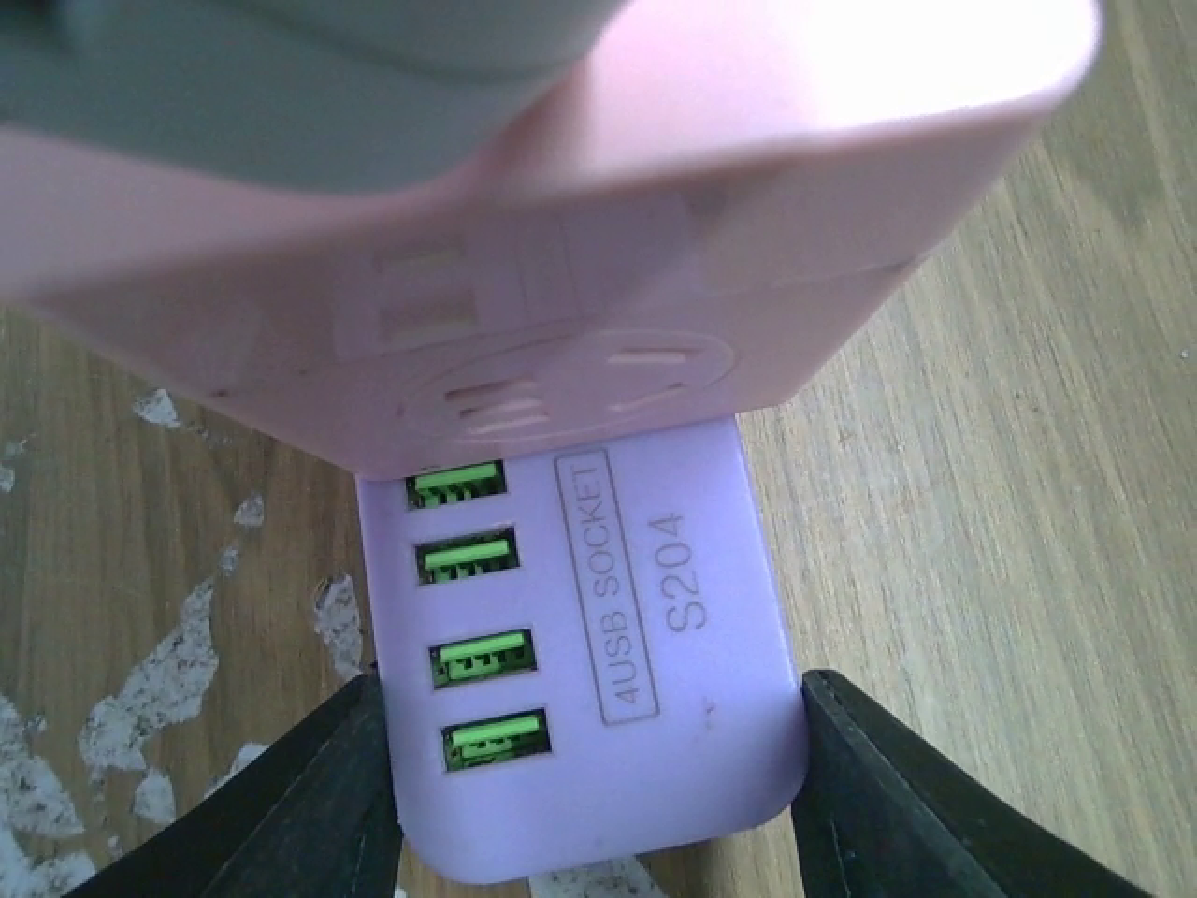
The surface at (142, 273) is 0.087 metres above the table.
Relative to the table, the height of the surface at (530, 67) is 0.092 metres.
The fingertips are 0.020 metres off the table.
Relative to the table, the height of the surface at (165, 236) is 0.088 metres.
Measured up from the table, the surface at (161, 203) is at 0.088 metres.
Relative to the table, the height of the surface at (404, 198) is 0.088 metres.
